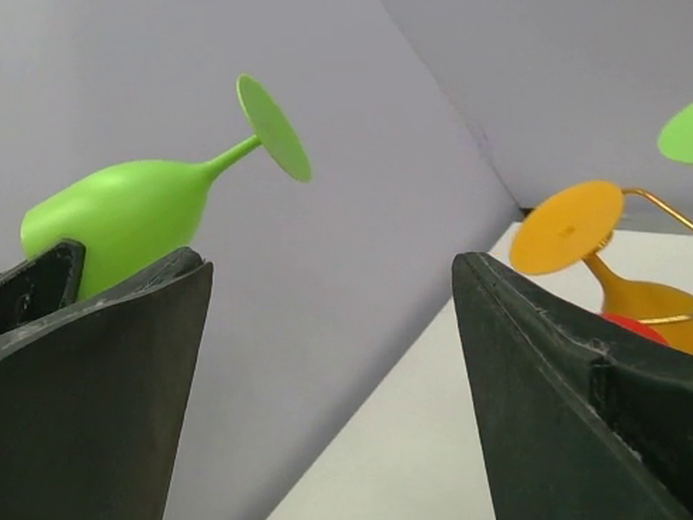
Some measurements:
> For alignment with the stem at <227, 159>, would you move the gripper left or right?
Should be left.
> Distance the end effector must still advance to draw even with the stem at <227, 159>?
It's 0.16 meters.
